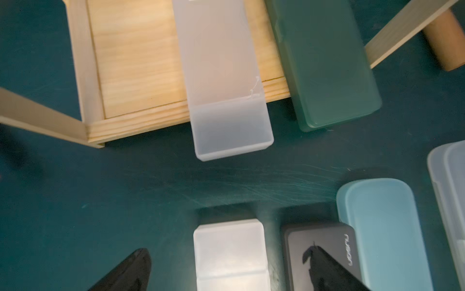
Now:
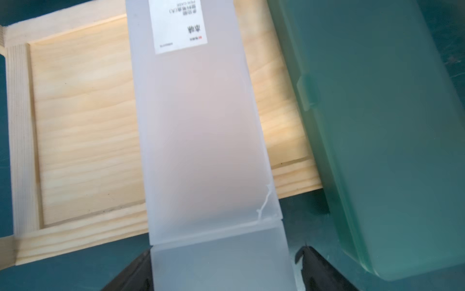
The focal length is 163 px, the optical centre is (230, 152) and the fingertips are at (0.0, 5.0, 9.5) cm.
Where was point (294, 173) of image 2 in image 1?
[273, 85]
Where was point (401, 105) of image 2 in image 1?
[332, 38]
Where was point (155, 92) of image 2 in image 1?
[188, 24]
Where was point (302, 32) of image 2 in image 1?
out of view
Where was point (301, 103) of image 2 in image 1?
[277, 38]
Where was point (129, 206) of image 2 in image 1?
[166, 105]
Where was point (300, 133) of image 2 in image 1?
[277, 63]
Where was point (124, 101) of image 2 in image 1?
[159, 38]
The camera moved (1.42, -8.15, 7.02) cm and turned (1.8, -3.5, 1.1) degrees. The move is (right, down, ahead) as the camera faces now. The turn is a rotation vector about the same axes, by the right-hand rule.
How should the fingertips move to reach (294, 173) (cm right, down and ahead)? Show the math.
In image 1: (273, 85)
Lens distortion: small, but non-square pixels can throw off triangulation
Estimated depth ≈ 11.2 cm
Right of the camera ≈ 4.5 cm
Down from the camera ≈ 1.3 cm
Offset = (right, down, depth) − fingertips = (4.5, 1.3, 11.2) − (0.0, 5.0, 9.5) = (4.5, -3.7, 1.7) cm
Is that point where the fingertips would close? no
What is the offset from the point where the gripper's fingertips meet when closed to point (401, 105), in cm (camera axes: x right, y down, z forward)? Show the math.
In image 1: (332, 38)
Lens distortion: small, but non-square pixels can throw off triangulation
Estimated depth ≈ 9.6 cm
Right of the camera = (x − centre x) × depth ÷ focal length = (401 − 230) × 9.6 ÷ 163 = 10.1 cm
Down from the camera = (y − centre y) × depth ÷ focal length = (105 − 152) × 9.6 ÷ 163 = -2.8 cm
Offset = (right, down, depth) − fingertips = (10.1, -2.8, 9.6) − (0.0, 5.0, 9.5) = (10.1, -7.8, 0.1) cm
Is that point where the fingertips would close? no
